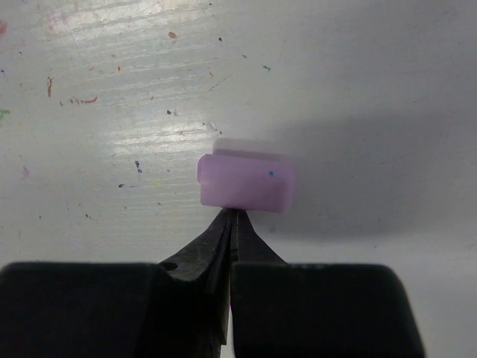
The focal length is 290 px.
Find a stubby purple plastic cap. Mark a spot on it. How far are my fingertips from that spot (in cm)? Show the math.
Where the fingertips would meet: pixel (234, 214), depth ≈ 14.9 cm
Stubby purple plastic cap: pixel (234, 182), depth ≈ 13.5 cm
Forward = object depth - fingertip depth = 13.5 - 14.9 = -1.4 cm
Right of the fingertips ≈ 0.1 cm
Down from the fingertips ≈ -1.6 cm
Distance = √(forward² + right² + down²) = √((-1.4)² + 0.1² + (-1.6)²) = 2.1 cm
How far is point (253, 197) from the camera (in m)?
0.137
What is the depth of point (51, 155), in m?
0.147
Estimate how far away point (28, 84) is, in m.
0.131
